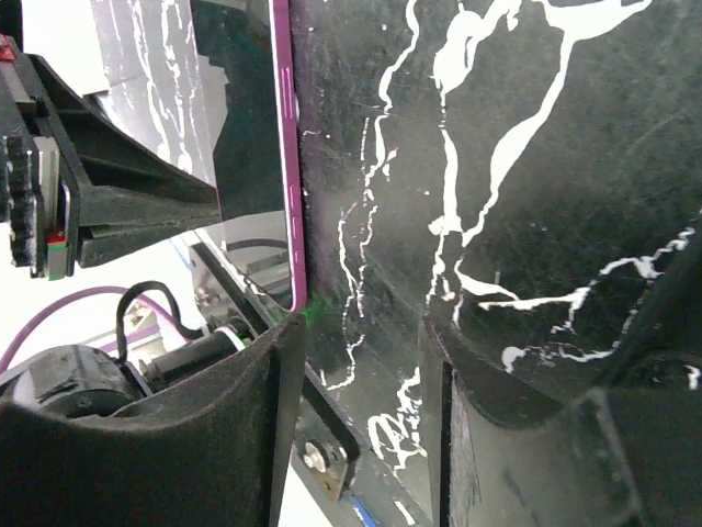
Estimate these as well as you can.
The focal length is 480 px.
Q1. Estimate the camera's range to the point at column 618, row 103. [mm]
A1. 91 mm

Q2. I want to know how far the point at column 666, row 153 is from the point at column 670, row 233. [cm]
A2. 1.6 cm

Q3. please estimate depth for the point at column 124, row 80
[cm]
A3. 36.8 cm

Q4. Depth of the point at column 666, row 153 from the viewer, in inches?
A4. 3.4 in

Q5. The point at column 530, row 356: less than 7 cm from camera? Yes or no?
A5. no

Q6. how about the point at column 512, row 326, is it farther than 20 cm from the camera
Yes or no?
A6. no

